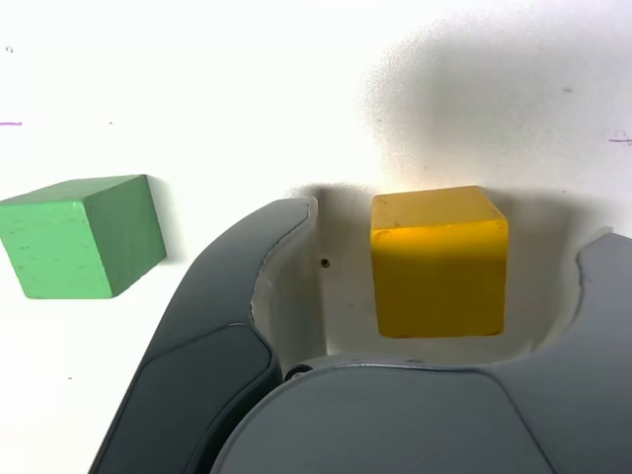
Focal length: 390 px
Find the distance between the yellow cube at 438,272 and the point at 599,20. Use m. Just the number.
0.096
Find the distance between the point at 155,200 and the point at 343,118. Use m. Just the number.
0.090
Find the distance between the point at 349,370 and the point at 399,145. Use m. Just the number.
0.105
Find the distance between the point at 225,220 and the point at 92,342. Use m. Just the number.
0.112
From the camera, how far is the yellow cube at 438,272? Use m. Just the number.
0.116
